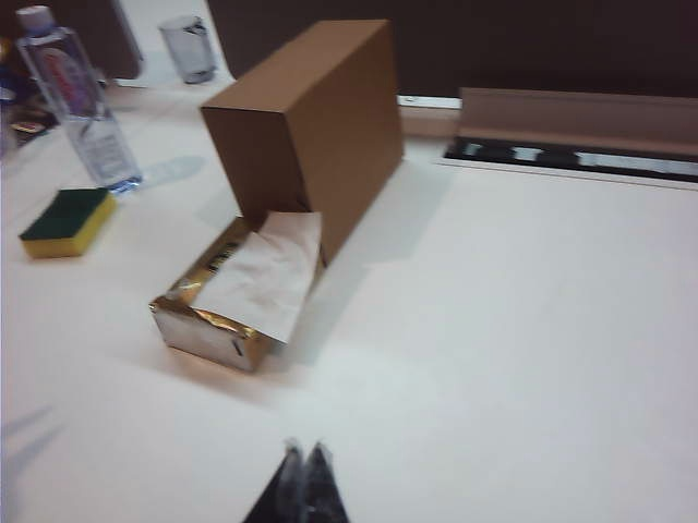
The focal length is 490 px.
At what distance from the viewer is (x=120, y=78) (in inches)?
38.59

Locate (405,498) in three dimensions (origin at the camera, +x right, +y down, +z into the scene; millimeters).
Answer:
(33, 161, 335)

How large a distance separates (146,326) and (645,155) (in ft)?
1.998

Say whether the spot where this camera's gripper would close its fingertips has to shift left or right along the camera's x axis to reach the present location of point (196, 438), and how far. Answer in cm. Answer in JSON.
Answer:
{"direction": "left", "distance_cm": 11.5}

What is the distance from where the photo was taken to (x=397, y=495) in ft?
1.107

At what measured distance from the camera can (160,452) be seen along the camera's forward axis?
15.09 inches

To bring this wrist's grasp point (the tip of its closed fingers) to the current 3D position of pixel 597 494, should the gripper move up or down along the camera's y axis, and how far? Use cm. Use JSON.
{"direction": "down", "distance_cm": 11.5}

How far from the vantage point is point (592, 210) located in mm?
542

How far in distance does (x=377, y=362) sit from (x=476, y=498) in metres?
0.131

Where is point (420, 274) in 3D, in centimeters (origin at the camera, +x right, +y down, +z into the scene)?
(6.6, 1.4, 49.9)

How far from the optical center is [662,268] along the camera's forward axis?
467mm

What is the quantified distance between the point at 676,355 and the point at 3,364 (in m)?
0.594

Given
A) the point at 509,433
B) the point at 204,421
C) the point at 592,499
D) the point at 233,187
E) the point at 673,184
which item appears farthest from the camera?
the point at 673,184

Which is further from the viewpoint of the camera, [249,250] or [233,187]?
[233,187]

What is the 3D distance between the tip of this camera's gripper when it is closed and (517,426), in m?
0.309

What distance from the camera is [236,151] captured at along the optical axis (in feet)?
1.514

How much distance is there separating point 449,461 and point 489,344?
0.111m

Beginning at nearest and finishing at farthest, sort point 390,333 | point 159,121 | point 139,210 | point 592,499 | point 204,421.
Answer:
point 592,499, point 204,421, point 390,333, point 139,210, point 159,121

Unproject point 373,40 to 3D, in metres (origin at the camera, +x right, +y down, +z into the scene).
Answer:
(0.019, -0.234, 0.530)

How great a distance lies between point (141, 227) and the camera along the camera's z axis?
24.46 inches

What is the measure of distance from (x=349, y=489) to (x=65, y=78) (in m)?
0.551

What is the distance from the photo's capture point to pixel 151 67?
1090 millimetres

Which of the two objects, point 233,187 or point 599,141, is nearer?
point 233,187

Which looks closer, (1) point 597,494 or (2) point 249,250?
(1) point 597,494

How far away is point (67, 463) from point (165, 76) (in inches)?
33.70

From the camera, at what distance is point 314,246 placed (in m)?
0.459

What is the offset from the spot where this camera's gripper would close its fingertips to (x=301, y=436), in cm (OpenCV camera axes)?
(-3.2, 9.8, 28.3)
